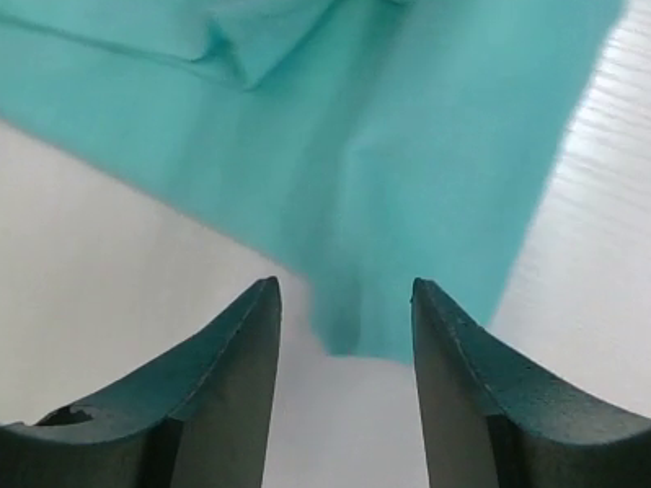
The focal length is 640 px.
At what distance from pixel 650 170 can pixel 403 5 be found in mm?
107

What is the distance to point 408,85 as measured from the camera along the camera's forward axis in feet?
0.652

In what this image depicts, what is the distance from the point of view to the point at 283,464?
0.862 feet

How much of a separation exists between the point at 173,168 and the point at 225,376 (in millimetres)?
183

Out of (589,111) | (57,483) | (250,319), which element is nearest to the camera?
(57,483)

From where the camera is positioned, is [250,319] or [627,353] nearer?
[250,319]

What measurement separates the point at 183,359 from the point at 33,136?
0.214 m

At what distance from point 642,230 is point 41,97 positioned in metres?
0.241

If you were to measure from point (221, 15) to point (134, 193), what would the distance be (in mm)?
83

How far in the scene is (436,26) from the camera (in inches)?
7.77

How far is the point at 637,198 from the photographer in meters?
0.225

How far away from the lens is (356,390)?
0.254 meters

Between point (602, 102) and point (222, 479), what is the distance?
0.194 meters

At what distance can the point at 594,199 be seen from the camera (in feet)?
0.749

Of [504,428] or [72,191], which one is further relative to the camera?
[72,191]

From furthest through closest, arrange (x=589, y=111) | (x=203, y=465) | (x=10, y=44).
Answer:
1. (x=10, y=44)
2. (x=589, y=111)
3. (x=203, y=465)

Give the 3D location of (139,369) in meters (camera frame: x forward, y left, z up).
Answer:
(0.098, 0.028, -0.019)

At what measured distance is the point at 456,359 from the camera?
0.320 feet

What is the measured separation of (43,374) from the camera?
0.285 m

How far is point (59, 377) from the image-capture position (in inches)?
11.14

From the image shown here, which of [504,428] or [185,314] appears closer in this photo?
[504,428]

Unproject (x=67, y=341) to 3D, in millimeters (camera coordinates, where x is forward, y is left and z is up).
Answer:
(281, 110, -42)

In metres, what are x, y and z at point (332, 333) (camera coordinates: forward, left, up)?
(0.248, -0.002, -0.034)
